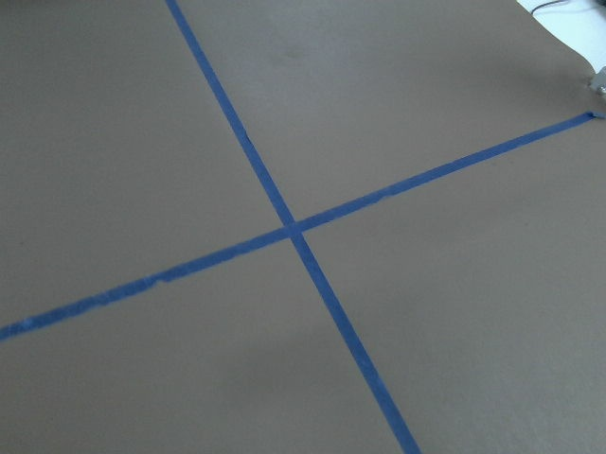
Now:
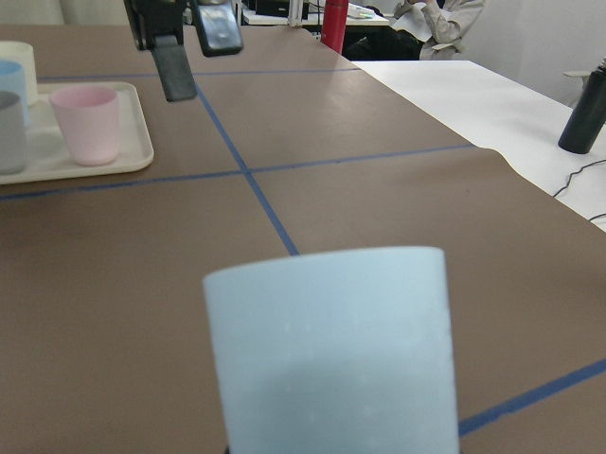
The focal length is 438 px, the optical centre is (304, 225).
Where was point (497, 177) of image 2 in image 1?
out of view
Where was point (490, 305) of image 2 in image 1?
[394, 97]
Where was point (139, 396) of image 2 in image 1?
[26, 191]
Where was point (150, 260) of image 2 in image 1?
[27, 54]
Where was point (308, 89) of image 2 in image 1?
out of view
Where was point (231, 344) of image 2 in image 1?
moved
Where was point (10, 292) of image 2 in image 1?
out of view
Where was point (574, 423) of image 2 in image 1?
[447, 202]
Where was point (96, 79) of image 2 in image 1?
out of view
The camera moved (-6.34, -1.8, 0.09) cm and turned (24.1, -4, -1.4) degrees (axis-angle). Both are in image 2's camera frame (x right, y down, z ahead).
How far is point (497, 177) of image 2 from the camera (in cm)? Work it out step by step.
Same point in image 1: out of view, so can't triangulate
Depth by eye ≈ 65.1 cm
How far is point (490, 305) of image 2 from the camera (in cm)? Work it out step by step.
Same point in image 1: (394, 97)
Lens distortion: small
Corrected for the turn = (394, 97) rotated by (-24.1, 4, 1.4) degrees = (424, 287)
Disparity in x = 424 - 490 = -66 px
Pixels from centre = 424 - 304 = 120 px
Depth = (focal length × move right - pixels from centre × move ahead) / disparity = (438 × (-6.34) - 120 × 0.09) / (-66) = (-2776.92 - 10.8) / (-66) = -2787.72 / (-66) = 42.2 cm
